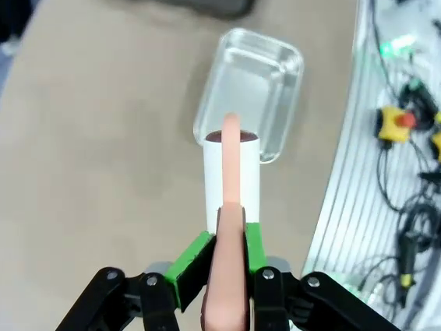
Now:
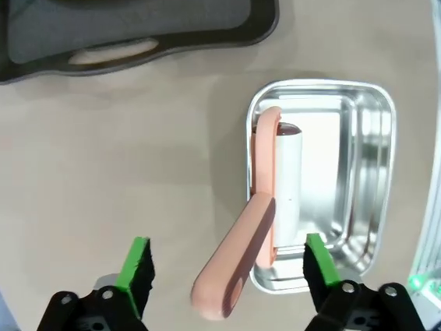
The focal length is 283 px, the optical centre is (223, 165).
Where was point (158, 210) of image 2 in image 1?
[149, 88]
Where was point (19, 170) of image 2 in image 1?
[74, 39]
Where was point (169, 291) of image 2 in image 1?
[128, 152]
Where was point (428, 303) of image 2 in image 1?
hidden
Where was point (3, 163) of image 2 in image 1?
[64, 33]
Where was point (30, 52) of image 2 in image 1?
out of view
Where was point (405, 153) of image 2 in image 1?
[315, 114]
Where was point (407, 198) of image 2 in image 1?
[314, 147]
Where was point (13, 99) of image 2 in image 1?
[93, 2]
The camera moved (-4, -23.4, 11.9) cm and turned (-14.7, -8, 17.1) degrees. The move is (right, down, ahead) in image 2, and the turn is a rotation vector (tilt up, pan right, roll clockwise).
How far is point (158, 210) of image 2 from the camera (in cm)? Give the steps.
In image 1: (149, 88)
Lens distortion: small
Without the rotation = (149, 88) rotated by (14.7, 8, -17.1) degrees = (153, 30)
Shift in y = 30 − 210 = -180 px
Pixels from centre = 30 − 165 = -135 px
Depth = (focal length × move down − pixels from centre × move ahead) / shift = (283 × (-23.4) − (-135) × 11.9) / (-180) = (-6622.2 − (-1606.5)) / (-180) = -5015.7 / (-180) = 27.9 cm
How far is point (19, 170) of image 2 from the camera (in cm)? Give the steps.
In image 1: (74, 39)
Lens distortion: too large to triangulate
Depth by eye ≈ 24.9 cm
